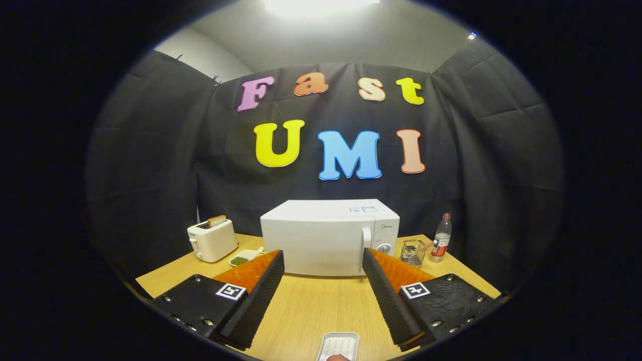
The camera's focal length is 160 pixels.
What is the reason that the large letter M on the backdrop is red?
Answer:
The letter M is blue, not red.
Which object has the greater depth, the white microwave at (328,237) or point (285,75)?
Answer:
Point (285,75).
Compare the depth of the white toaster at (212,239) and the spot at (384,247); which is closer to the camera?
Answer:
The spot at (384,247).
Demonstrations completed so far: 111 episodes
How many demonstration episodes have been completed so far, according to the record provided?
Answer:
111 episodes
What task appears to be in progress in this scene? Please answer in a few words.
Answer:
Apparently a manipulation task involving the microwave.
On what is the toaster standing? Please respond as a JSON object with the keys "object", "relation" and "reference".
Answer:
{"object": "toaster", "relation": "on", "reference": "wooden table"}
